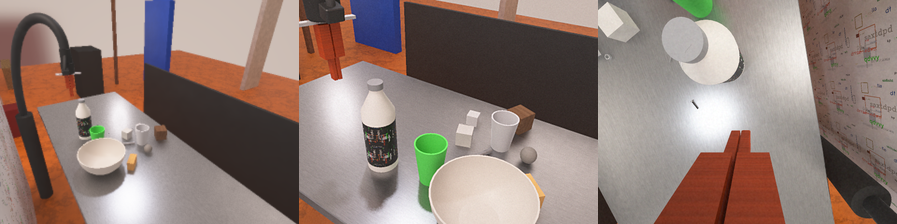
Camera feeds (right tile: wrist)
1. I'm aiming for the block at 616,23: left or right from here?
The answer is left.
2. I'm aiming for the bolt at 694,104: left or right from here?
The answer is left.
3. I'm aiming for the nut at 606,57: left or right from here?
The answer is left.
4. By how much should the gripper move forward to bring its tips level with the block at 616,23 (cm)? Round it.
16 cm.
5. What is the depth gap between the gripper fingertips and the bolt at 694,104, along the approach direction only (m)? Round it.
Close to 0.19 m.
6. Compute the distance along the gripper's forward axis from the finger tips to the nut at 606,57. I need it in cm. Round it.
Close to 19 cm.
